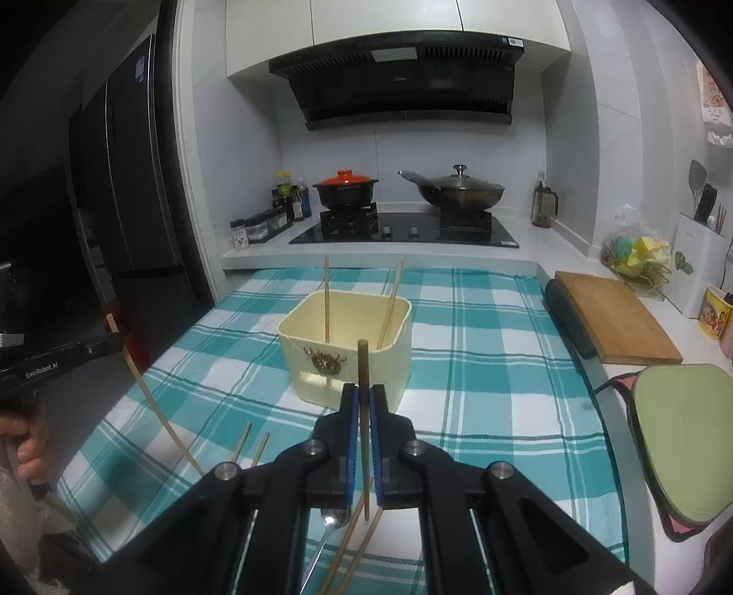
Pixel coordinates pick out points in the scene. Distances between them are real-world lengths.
The point at (x=178, y=323) and the point at (x=480, y=105) are 1.60 m apart.
The distance from the camera to the point at (x=178, y=323) is 1.10 m.
Depth-wise, the point at (x=480, y=105) exceeds the point at (x=151, y=370) by 0.32 m.
The camera depth at the point at (x=399, y=128) is 1.03 m.
